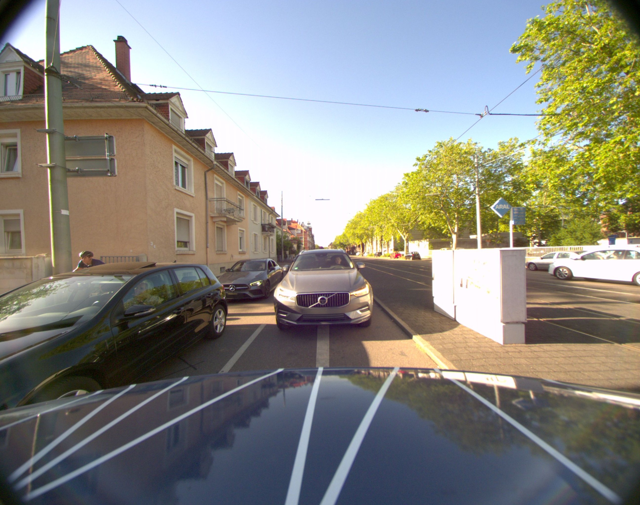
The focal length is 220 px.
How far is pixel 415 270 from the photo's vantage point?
54.0 ft

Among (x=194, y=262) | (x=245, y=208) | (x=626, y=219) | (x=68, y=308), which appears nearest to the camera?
(x=68, y=308)

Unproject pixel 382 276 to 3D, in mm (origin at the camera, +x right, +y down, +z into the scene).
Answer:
(3699, 1303, 13645)

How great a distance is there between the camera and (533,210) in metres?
44.0

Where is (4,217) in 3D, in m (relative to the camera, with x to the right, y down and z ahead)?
(-13.04, -1.54, 9.26)

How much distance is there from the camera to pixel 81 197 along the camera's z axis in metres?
9.17

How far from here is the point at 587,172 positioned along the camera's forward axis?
1222cm

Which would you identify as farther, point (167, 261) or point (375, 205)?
point (375, 205)

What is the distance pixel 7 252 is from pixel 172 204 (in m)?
6.67

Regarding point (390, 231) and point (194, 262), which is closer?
point (194, 262)

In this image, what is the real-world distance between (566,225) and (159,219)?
118ft

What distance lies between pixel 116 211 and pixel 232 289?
21.6 feet

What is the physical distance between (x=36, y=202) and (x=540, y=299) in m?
18.6

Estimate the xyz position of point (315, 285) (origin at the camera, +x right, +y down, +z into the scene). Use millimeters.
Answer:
(-120, 581, 4347)

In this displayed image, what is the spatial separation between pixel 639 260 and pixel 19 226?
23.8 metres

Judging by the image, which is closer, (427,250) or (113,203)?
(113,203)

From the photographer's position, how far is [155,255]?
9.75m

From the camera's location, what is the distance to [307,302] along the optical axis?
12.3 feet

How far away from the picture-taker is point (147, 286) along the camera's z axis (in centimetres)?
287

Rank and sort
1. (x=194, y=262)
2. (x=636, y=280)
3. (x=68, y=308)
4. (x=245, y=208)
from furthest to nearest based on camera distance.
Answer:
(x=245, y=208)
(x=194, y=262)
(x=636, y=280)
(x=68, y=308)

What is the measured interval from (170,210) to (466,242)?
48083 mm

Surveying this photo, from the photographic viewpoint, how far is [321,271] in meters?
7.28

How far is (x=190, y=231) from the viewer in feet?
41.0
